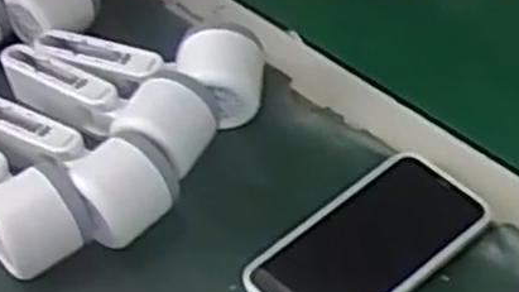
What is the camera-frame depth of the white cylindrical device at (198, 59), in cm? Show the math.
Edges: (42, 34), (256, 115)
Physical size parallel to the image plane ≈ 15.9 cm
Size in pixels = sqrt((256 - 42)^2 + (115 - 34)^2) = 229 px
Focal length ≈ 960 px
Depth = focal length * physical size / size in pixels = 960 * 15.9 / 229 = 66.7 cm
